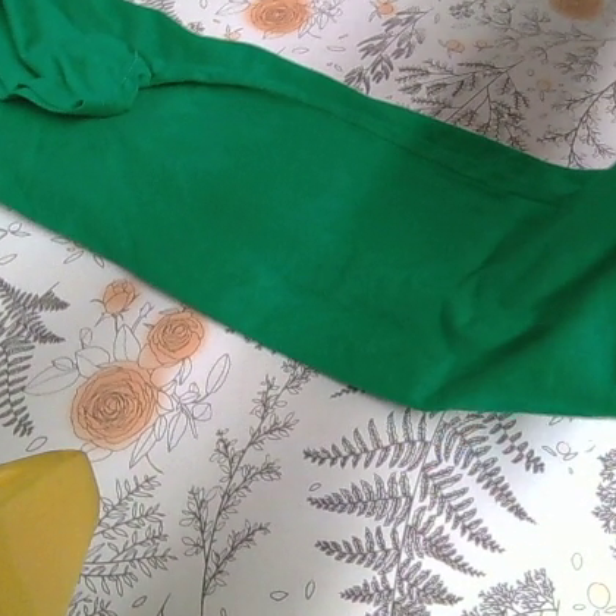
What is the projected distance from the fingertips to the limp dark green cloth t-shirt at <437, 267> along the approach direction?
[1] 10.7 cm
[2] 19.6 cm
2
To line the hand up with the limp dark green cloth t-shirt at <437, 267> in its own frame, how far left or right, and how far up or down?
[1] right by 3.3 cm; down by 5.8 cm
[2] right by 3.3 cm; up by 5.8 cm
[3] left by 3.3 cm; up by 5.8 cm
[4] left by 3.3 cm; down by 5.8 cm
1
